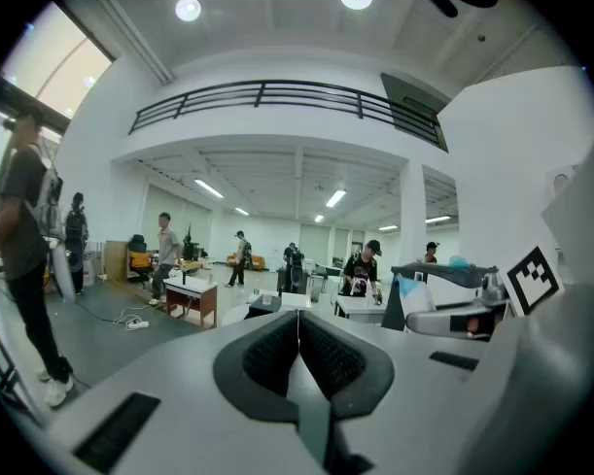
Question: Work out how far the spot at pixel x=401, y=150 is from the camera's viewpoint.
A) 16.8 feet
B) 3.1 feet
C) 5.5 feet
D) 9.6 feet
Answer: C

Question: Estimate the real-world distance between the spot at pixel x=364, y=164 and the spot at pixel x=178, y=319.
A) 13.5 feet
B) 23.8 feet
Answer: A

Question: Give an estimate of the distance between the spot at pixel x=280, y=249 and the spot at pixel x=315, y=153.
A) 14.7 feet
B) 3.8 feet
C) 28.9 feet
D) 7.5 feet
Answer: A

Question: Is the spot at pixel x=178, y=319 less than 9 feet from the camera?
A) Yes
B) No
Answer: A

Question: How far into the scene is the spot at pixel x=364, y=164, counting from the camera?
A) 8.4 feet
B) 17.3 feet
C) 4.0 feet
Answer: A

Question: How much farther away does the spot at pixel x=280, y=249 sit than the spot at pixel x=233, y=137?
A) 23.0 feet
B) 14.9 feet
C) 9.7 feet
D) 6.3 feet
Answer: B

